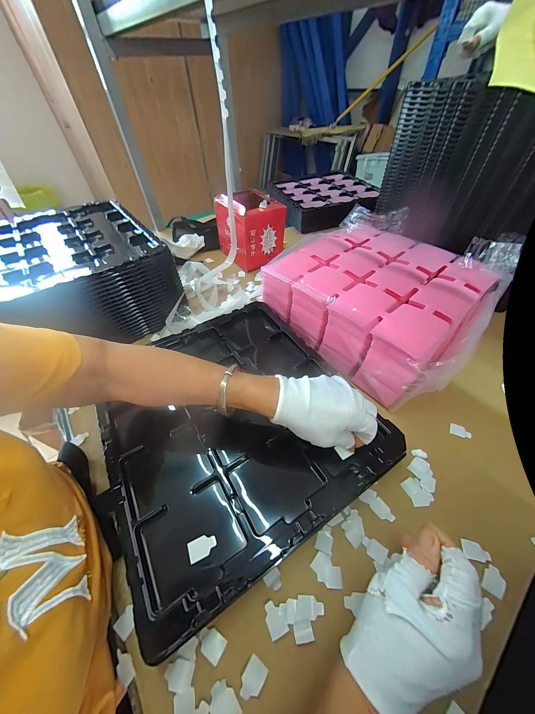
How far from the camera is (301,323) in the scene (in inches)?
18.02

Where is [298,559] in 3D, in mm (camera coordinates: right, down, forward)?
(34, 224, 273)

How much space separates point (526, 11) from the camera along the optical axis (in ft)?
0.41

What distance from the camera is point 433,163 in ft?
1.55

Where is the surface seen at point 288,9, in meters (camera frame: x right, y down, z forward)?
(0.040, -0.656, 0.461)

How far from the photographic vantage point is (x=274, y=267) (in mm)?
458

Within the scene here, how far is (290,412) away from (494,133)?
0.55 meters

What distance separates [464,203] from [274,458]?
572mm

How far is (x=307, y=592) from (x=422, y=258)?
0.52 metres

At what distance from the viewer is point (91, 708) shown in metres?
0.22

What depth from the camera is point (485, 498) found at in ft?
0.98

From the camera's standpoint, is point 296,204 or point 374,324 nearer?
point 374,324

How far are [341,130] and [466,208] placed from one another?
1.92 m

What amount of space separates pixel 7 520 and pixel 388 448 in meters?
0.37

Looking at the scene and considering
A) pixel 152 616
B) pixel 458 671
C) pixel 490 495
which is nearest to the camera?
pixel 458 671

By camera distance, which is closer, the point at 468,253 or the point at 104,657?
the point at 104,657

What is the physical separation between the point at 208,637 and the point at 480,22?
102.7cm

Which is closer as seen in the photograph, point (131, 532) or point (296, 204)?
point (131, 532)

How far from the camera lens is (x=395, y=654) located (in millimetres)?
168

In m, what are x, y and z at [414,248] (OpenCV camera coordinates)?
(0.286, -0.213, 0.475)

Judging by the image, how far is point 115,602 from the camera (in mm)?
254

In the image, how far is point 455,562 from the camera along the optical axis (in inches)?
7.51

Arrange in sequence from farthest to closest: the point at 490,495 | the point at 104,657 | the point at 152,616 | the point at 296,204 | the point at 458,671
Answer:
1. the point at 296,204
2. the point at 490,495
3. the point at 104,657
4. the point at 152,616
5. the point at 458,671
